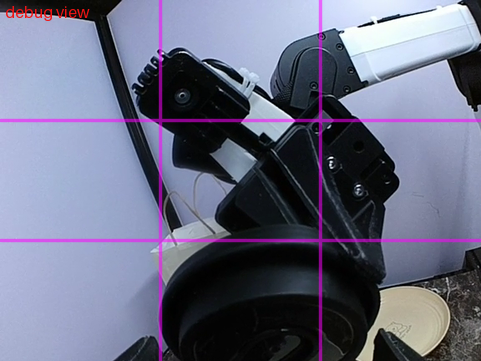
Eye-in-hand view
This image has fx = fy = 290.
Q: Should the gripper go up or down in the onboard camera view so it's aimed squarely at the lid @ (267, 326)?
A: up
